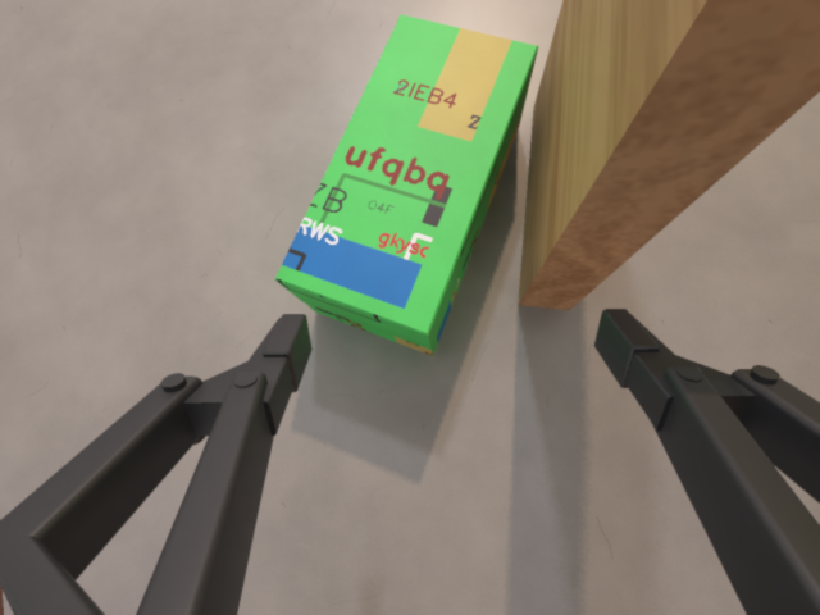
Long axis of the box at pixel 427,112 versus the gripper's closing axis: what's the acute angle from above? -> 68 deg
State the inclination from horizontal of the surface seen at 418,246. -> 0 deg
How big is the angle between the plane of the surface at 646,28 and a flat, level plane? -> 90 deg
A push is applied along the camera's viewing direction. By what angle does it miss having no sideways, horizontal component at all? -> 15 deg
